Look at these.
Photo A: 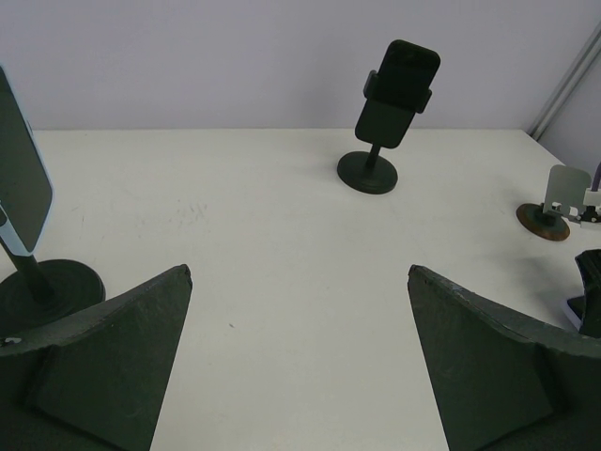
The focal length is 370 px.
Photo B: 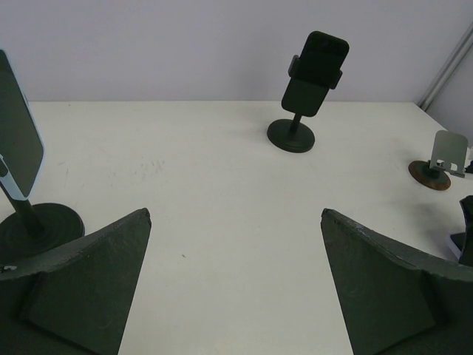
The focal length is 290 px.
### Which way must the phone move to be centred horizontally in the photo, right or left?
left

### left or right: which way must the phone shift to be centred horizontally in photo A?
left

